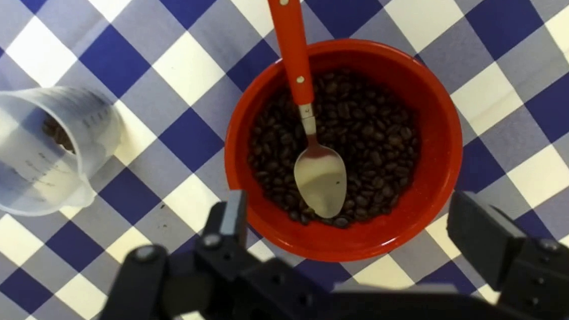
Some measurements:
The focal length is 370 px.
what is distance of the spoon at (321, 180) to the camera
Around 30.1 centimeters
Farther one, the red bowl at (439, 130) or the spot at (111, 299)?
The red bowl at (439, 130)
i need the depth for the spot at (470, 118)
Around 30.9 centimeters
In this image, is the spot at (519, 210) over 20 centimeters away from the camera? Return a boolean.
True
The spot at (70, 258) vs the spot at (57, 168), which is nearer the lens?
The spot at (57, 168)
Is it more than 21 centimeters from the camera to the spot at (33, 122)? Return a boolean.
True
